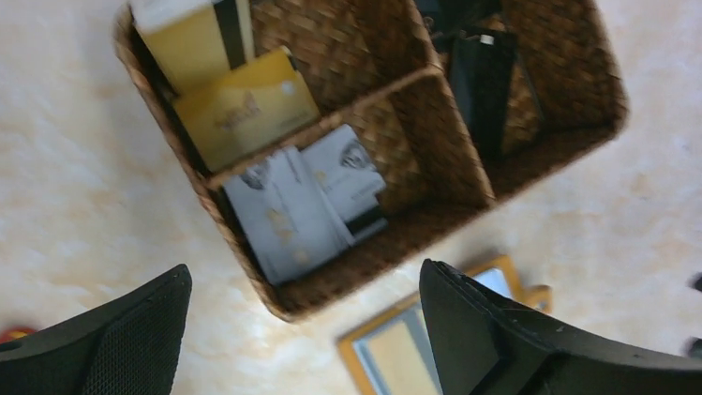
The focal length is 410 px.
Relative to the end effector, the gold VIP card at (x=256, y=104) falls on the left.
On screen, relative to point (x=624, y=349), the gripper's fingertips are higher.
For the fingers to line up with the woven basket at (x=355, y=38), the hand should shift 3cm to the right.
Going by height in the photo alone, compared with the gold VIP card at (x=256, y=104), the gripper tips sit lower.
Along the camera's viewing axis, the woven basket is 29cm out.
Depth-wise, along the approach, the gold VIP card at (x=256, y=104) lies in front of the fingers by 16cm.
